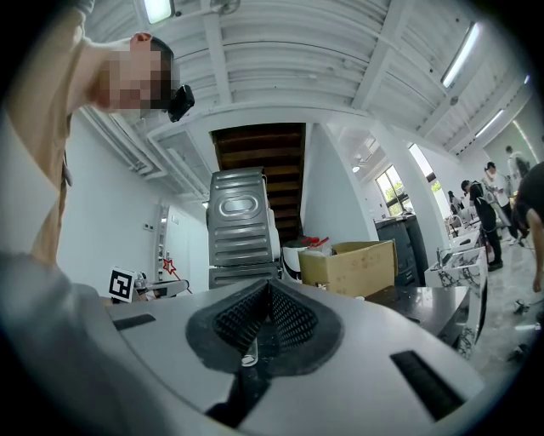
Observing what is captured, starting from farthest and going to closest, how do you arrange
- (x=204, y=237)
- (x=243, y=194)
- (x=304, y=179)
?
(x=204, y=237)
(x=304, y=179)
(x=243, y=194)

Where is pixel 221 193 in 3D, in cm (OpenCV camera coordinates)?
(-42.1, -20.1, 105.6)

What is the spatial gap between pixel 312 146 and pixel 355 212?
1215 mm

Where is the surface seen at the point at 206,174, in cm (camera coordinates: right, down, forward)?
(-128.4, -84.1, 235.3)

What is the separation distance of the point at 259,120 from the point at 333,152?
0.94 m

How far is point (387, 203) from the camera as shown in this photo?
17.501ft

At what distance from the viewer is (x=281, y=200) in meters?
2.35

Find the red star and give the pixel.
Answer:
(169, 266)

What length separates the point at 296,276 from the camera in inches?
57.33

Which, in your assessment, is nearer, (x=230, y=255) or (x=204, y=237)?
(x=230, y=255)

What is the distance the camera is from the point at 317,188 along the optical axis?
1.79m

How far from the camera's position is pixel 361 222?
1000mm

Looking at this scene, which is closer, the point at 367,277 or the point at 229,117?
the point at 367,277

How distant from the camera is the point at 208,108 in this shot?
107.7cm

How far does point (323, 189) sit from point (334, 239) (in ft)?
2.18

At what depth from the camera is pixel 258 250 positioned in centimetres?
91.1

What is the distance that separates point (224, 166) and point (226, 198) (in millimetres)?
1025

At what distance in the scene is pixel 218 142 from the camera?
1552mm
